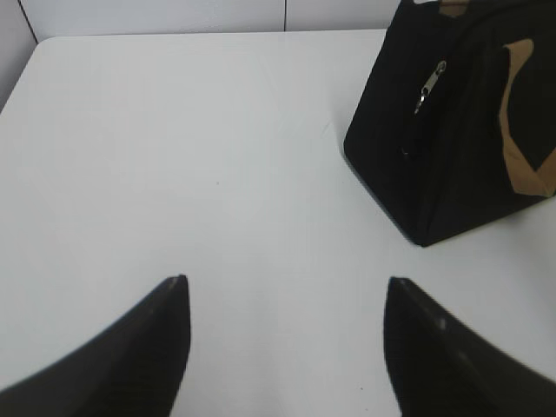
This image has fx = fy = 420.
**Question:** How much lateral travel brings the tool tip in line with the bag at (452, 139)?
**Answer:** Right by 5.1 inches.

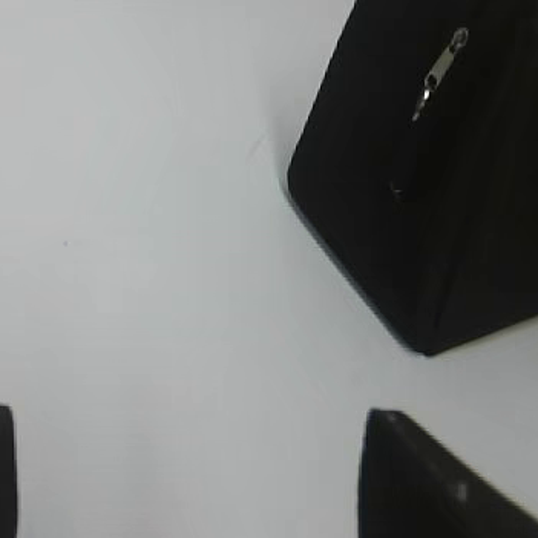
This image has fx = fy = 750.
**Question:** How much lateral travel brings the tool tip in line with the zipper at (416, 135)?
**Answer:** Right by 4.3 inches.

